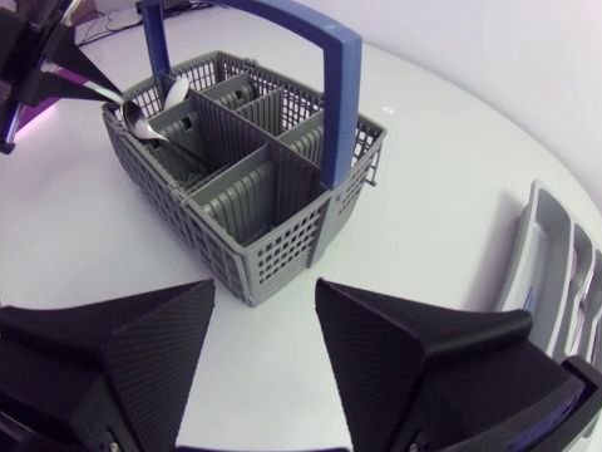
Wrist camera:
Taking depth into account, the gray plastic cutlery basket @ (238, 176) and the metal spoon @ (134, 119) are 4.0 inches apart.
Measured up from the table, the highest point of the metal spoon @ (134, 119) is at 5.3 inches.
